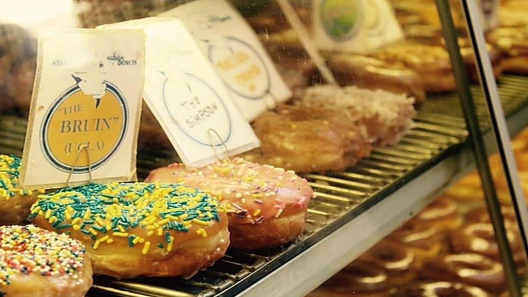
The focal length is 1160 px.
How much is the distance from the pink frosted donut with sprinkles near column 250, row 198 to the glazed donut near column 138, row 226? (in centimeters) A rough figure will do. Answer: Approx. 8 cm.
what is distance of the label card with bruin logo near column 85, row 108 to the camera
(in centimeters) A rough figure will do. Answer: Approx. 59 cm.
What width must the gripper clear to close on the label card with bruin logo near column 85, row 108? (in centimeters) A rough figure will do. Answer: Approx. 6 cm.
